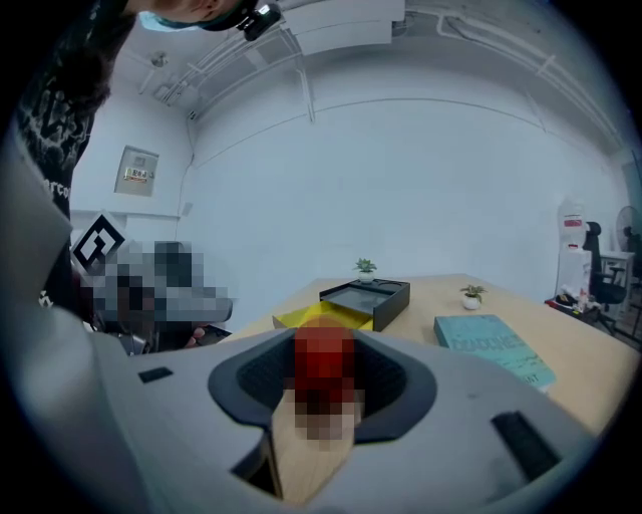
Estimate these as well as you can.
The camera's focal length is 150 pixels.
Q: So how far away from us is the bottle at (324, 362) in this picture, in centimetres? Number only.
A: 8.2
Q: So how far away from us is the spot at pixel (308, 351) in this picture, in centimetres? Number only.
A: 8.6
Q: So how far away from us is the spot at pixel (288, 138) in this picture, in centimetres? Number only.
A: 113.4
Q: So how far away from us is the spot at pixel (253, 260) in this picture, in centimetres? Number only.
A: 128.5
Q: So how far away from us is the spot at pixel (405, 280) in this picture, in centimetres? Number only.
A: 82.7
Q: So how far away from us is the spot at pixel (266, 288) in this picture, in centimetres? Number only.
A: 126.0
